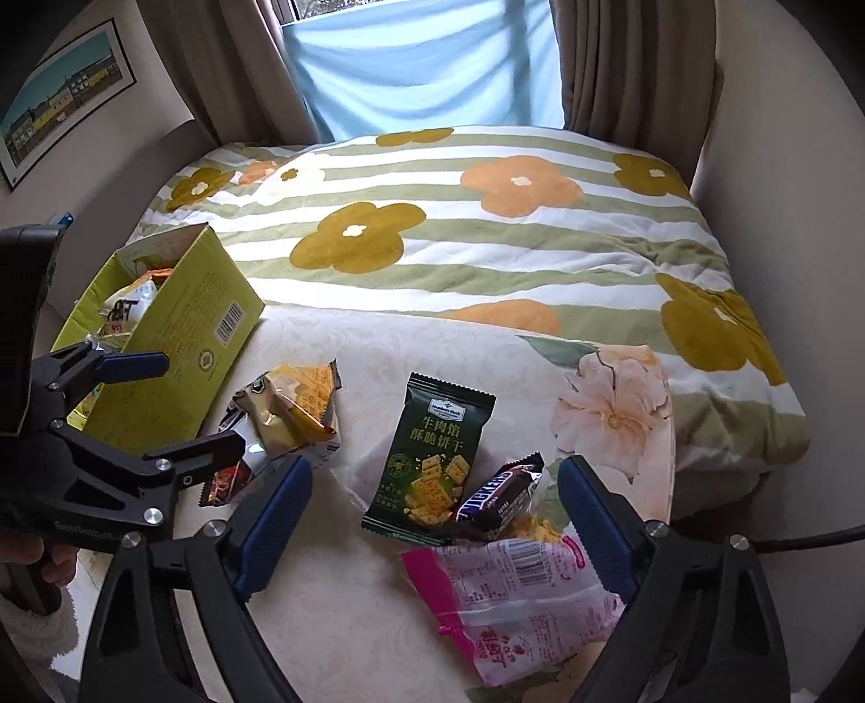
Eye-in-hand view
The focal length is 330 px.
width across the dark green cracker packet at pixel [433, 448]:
47 millimeters
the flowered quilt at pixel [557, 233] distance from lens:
588 millimeters
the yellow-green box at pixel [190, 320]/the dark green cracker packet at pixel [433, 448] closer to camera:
The dark green cracker packet
